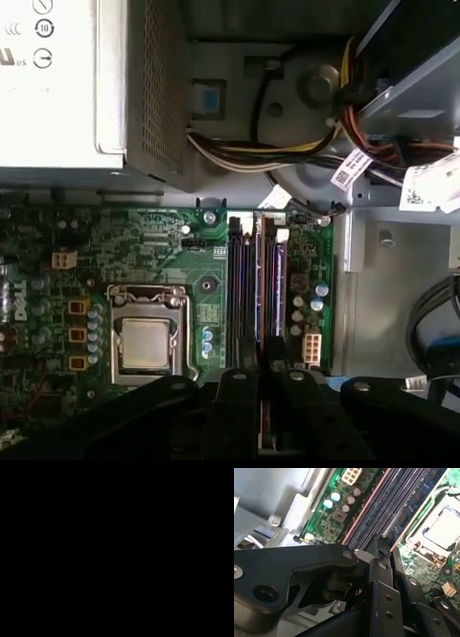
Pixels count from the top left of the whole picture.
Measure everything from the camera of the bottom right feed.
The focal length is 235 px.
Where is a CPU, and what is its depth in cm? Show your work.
Position in the image: (446, 527)
Opposite edges: (436, 543), (459, 513)
Size in the image = √((459 − 436)² + (543 − 513)²) = 38 px
Physical size ≈ 3.6 cm
Depth = focal length × physical size ÷ size in the image = 235 × 3.6 ÷ 38 = 22.3 cm
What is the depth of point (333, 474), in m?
0.21
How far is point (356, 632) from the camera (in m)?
0.08
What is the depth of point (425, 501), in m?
0.14
